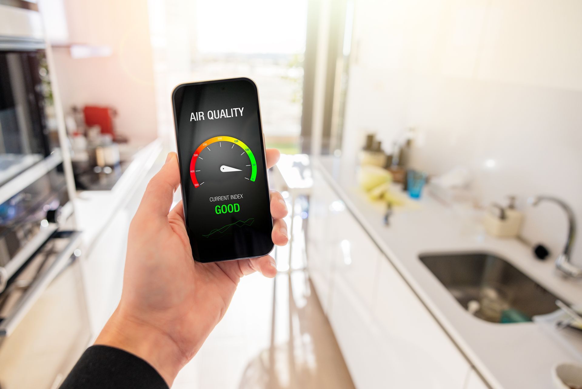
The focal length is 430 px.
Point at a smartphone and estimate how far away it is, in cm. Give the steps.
Location: (222, 168)
Endpoints: (212, 81), (232, 257)
Apparent size = √((232 − 212)² + (257 − 81)²) = 177 px
Actual size ≈ 14.5 cm
Distance = focal length × actual size / apparent size = 430 × 14.5 / 177 = 35.2 cm
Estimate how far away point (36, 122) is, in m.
0.517
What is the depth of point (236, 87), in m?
0.344
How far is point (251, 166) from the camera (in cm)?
35.7
